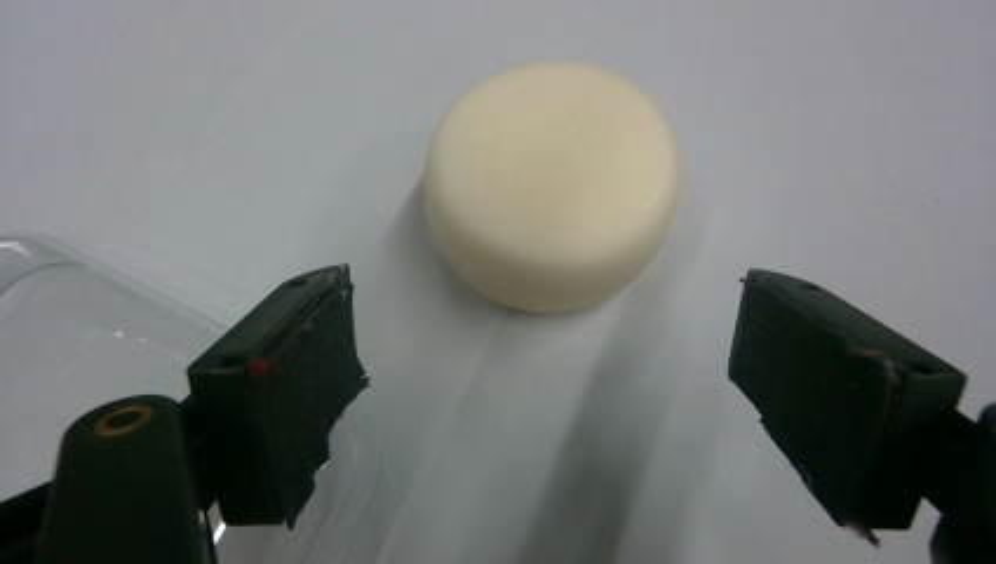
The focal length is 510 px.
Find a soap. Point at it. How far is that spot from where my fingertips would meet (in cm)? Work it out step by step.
Where the fingertips would meet: pixel (541, 316), depth: about 11.4 cm
Soap: pixel (553, 182), depth: about 12.1 cm
Ahead = object depth - fingertip depth = 12.1 - 11.4 = 0.7 cm
Right of the fingertips: about 0.3 cm
Down from the fingertips: about -3.1 cm
Straight-line distance = sqrt(ahead^2 + right^2 + down^2) = sqrt(0.7^2 + 0.3^2 + (-3.1)^2) = 3.2 cm
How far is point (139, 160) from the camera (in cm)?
17.5
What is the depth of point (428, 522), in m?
0.129
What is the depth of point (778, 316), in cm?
8.4
